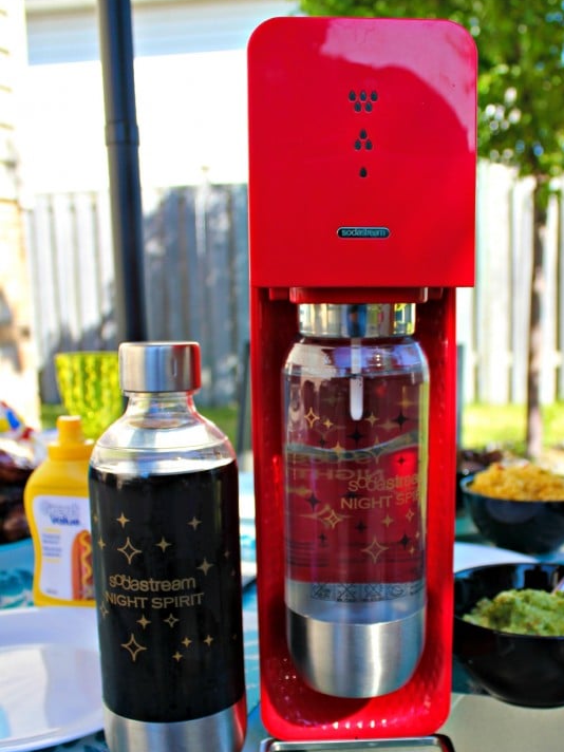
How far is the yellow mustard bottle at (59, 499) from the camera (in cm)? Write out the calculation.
Opposite edges: (60, 416), (64, 605)
Physical size ≈ 22.4 cm
Size in pixels = √((64 − 60)² + (605 − 416)²) = 189 px
Focal length ≈ 850 px
Distance = focal length × physical size ÷ size in pixels = 850 × 22.4 ÷ 189 = 100.7 cm
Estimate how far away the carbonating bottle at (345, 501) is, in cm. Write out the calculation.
Opposite edges: (355, 305), (355, 700)
Physical size ≈ 32.8 cm
Size in pixels = 700 − 305 = 395 px
Distance = focal length × physical size ÷ size in pixels = 850 × 32.8 ÷ 395 = 70.6 cm
